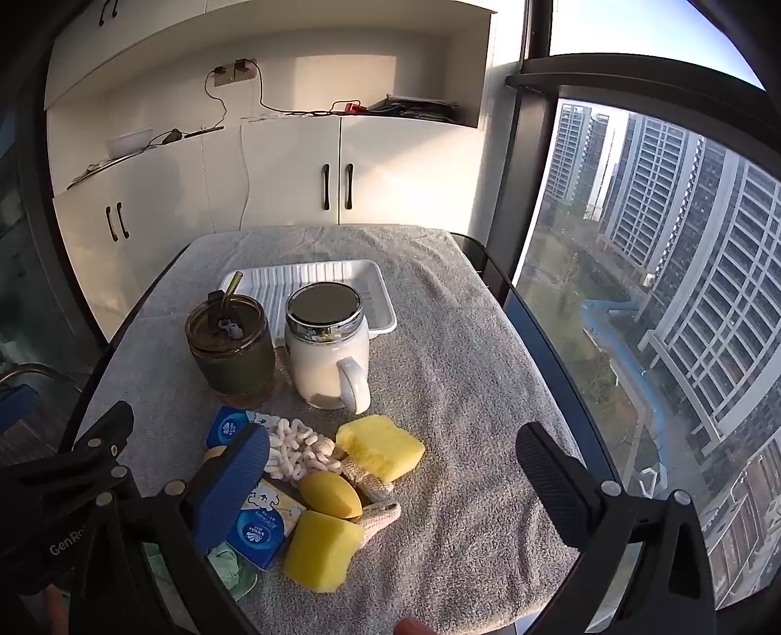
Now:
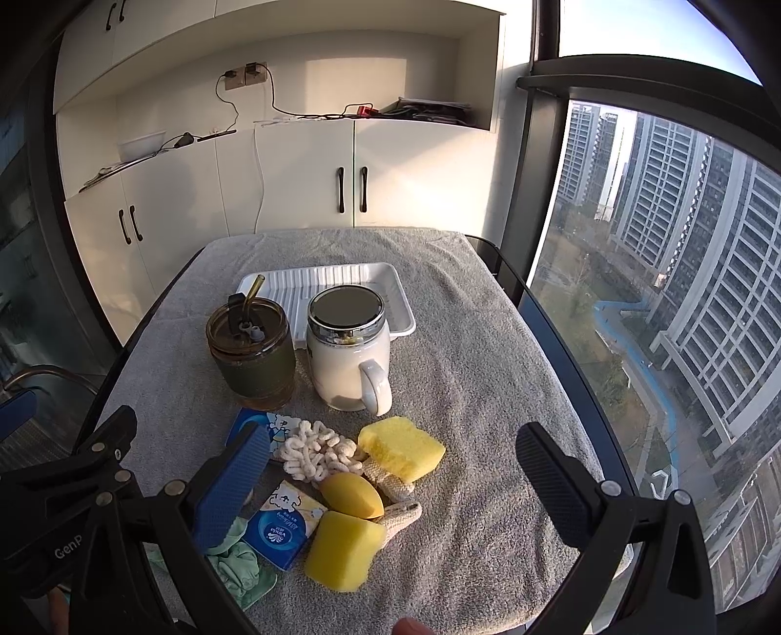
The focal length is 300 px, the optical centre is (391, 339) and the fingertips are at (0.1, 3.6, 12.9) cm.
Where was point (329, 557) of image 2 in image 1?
[307, 557]
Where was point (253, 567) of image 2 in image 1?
[232, 566]
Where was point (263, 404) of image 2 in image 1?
[243, 402]
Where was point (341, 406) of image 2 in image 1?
[321, 404]
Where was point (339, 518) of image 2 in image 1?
[318, 518]
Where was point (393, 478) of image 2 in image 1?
[372, 478]
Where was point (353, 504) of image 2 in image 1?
[331, 503]
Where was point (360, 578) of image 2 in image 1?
[339, 578]
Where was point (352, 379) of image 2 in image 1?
[331, 377]
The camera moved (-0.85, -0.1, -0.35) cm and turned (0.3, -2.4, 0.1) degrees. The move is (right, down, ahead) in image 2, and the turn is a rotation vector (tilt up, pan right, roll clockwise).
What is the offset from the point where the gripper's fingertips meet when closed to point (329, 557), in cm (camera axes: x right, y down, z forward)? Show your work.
In image 1: (307, 557)
Lens distortion: too large to triangulate
Depth by eye ≈ 18.1 cm
Right of the camera ≈ -4.7 cm
Down from the camera ≈ 16.7 cm
From the fingertips = (right, down, depth) − fingertips = (-4.7, 16.7, 18.1) − (0.1, 3.6, 12.9) = (-4.8, 13.1, 5.2) cm
If I closed now, would that point be between the fingertips? no
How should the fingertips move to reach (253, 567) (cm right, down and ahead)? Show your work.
In image 1: (232, 566)
Lens distortion: too large to triangulate
Depth by eye ≈ 17.0 cm
Right of the camera ≈ -11.1 cm
Down from the camera ≈ 18.4 cm
From the fingertips = (right, down, depth) − fingertips = (-11.1, 18.4, 17.0) − (0.1, 3.6, 12.9) = (-11.2, 14.8, 4.1) cm
If I closed now, would that point be between the fingertips? no
